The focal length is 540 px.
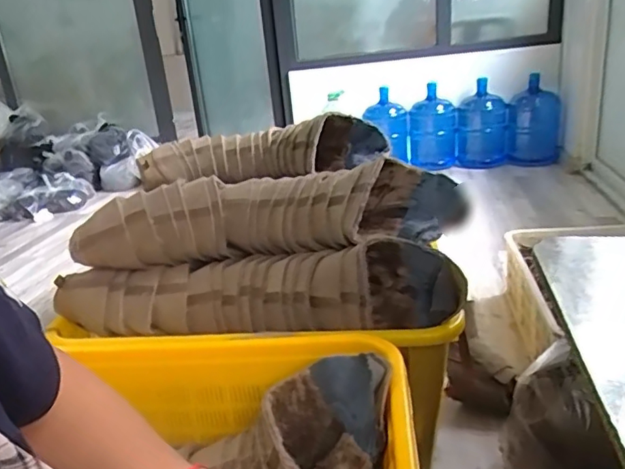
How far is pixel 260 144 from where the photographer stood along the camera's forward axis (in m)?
1.639

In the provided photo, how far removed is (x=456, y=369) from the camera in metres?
1.261

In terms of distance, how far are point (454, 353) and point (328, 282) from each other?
1.624 ft

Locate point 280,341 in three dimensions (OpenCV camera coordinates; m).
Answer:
(-0.052, 0.170, 0.853)

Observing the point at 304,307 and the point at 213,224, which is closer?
the point at 304,307

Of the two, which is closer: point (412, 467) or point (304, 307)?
point (412, 467)

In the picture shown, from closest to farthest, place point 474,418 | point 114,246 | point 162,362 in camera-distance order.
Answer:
point 162,362
point 114,246
point 474,418

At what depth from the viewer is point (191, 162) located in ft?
5.258

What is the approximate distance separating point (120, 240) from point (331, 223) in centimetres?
40.3

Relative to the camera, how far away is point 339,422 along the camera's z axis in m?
0.759

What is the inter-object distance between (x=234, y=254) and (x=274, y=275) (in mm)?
136

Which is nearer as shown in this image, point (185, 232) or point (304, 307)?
point (304, 307)

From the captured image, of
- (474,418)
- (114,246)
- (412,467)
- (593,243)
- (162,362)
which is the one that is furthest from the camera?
(474,418)

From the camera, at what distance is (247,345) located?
0.870m

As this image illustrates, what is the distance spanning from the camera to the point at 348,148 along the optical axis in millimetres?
1513

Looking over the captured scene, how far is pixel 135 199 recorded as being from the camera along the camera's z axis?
105.4cm

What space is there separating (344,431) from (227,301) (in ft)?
1.208

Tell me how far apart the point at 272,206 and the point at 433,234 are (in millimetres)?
313

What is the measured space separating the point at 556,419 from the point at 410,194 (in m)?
0.445

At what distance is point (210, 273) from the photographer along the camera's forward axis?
104.3 centimetres

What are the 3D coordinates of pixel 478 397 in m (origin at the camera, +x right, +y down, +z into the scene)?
(0.380, 0.375, 1.260)

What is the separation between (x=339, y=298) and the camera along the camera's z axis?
0.910 meters

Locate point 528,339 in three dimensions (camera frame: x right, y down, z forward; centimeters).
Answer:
(60.2, 29.2, 154.4)
